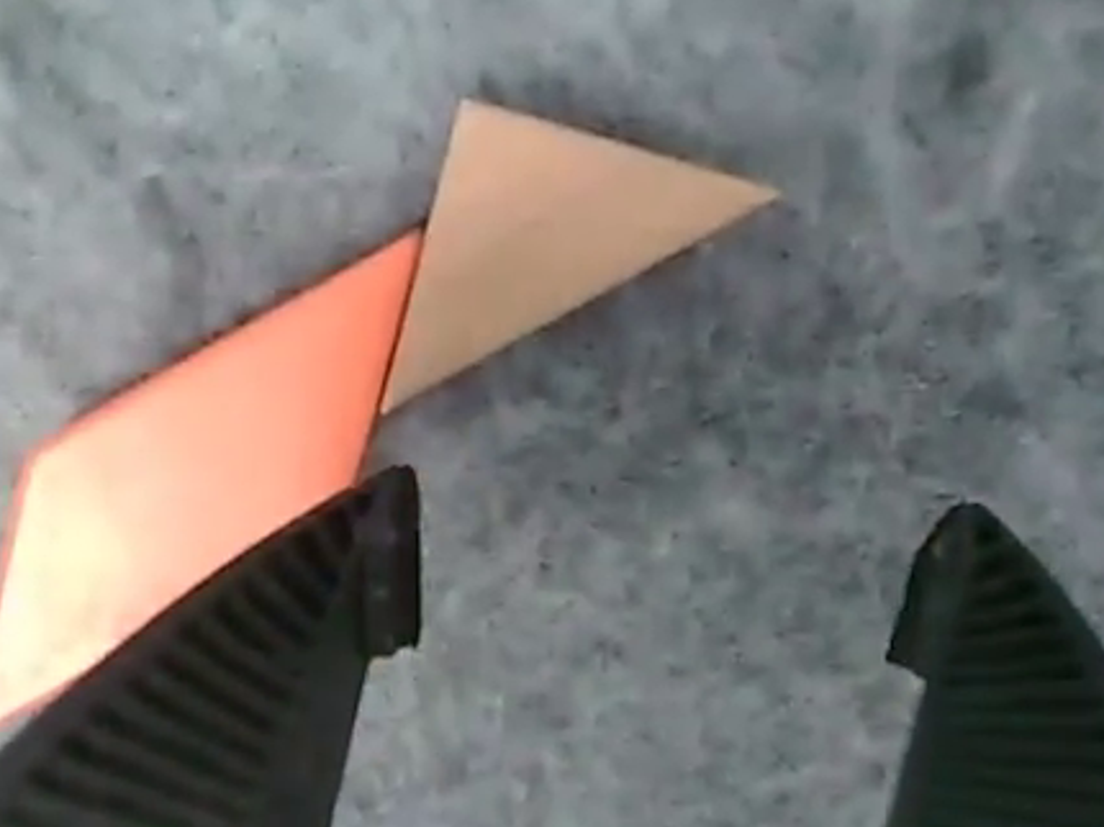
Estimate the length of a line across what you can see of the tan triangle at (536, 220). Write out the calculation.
Actual size ≈ 2.4 cm
Endpoints: (472, 102), (583, 305)
Apparent size = √((583 − 472)² + (305 − 102)²) = 231 px
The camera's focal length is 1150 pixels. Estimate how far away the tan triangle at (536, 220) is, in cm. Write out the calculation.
Depth = focal length × actual size ÷ apparent size = 1150 × 2.4 ÷ 231 = 11.9 cm
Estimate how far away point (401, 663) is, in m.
0.14
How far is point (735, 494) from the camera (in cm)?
13.4
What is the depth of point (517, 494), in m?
0.13
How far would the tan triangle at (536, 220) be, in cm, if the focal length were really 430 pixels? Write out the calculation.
Depth = focal length × actual size ÷ apparent size = 430 × 2.4 ÷ 231 = 4.5 cm
